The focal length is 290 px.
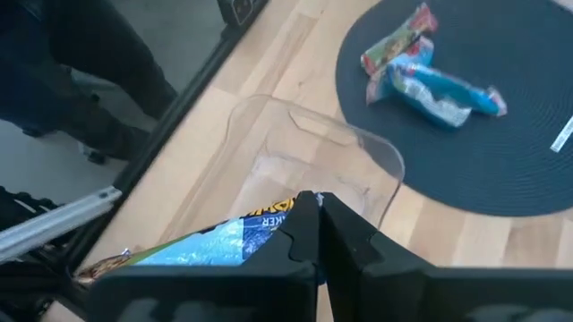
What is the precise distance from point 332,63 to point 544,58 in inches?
11.54

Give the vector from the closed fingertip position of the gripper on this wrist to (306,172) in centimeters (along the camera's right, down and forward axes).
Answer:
(1.6, -0.3, 25.1)

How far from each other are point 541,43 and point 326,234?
1.688ft

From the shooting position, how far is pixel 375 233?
7.2 cm

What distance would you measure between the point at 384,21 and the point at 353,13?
1.97 inches

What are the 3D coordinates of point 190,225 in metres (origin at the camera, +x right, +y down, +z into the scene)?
(-0.114, 0.079, 0.345)

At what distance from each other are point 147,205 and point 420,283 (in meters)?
0.38

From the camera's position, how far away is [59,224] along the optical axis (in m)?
0.31

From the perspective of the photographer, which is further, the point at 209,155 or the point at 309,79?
the point at 309,79

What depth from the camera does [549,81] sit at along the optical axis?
38.3 cm

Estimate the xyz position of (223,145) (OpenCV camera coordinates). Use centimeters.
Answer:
(-8.2, -1.9, 38.3)

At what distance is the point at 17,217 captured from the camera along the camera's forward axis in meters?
0.38

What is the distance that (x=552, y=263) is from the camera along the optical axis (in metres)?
0.30

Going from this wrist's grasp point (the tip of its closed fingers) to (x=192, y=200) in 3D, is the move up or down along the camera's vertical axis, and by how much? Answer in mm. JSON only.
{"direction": "down", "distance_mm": 33}

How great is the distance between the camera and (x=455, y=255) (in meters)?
0.31

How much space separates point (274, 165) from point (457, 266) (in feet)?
0.77

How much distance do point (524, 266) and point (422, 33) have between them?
1.034ft

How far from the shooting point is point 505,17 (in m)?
0.43

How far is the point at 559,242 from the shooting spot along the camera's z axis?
0.31 meters

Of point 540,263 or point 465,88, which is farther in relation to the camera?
point 465,88

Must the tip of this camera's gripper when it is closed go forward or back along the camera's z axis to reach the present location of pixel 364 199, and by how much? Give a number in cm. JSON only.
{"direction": "forward", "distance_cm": 23.3}

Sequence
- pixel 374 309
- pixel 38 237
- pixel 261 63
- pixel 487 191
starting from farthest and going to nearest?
1. pixel 261 63
2. pixel 487 191
3. pixel 38 237
4. pixel 374 309

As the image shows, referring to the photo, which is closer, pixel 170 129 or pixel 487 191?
pixel 487 191

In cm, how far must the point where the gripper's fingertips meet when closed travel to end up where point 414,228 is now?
26.3

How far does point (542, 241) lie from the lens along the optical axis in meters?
0.31

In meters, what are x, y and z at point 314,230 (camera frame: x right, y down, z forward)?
(0.007, 0.018, 0.073)

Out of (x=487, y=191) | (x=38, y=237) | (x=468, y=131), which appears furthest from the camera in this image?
(x=468, y=131)
